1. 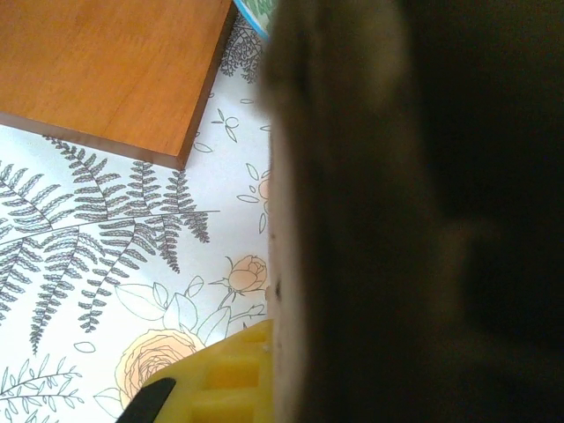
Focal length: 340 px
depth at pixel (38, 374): 0.15 m.
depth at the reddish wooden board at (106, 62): 0.16 m.
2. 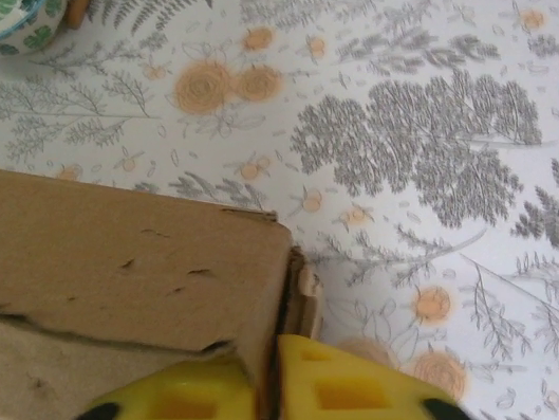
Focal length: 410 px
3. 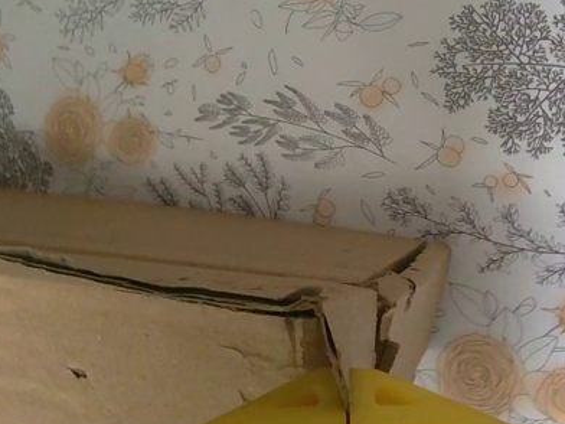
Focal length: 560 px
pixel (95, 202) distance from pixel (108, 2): 0.11 m.
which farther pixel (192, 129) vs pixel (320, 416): Pixel (192, 129).
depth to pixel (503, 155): 0.25 m.
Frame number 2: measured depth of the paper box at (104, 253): 0.09 m.
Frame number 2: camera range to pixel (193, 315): 0.08 m.
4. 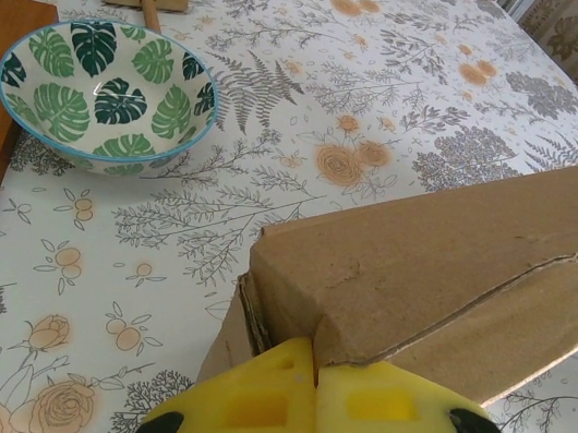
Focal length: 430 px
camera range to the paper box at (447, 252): 0.11 m.
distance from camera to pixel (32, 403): 0.21 m.
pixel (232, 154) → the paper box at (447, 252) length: 0.25 m.
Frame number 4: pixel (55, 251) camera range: 0.25 m.
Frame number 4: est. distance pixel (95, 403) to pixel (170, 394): 0.04 m.
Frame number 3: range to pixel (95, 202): 0.32 m.
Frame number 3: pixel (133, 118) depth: 0.32 m.
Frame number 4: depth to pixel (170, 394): 0.23 m.
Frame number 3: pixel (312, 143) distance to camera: 0.28 m.
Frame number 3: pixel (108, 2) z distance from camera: 0.33 m.
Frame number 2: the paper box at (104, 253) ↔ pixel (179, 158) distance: 0.20 m.
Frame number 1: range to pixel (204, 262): 0.16 m.
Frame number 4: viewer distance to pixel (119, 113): 0.31 m.
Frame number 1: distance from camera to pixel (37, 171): 0.16 m.
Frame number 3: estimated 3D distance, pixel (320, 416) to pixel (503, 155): 0.21 m.
